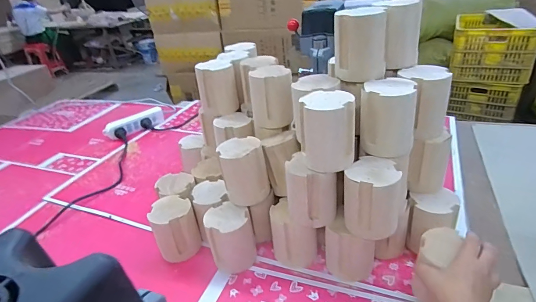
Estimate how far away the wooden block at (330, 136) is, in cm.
49.2
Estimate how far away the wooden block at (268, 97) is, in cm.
63.8
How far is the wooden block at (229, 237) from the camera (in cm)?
60.0
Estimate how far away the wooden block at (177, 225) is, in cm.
62.9
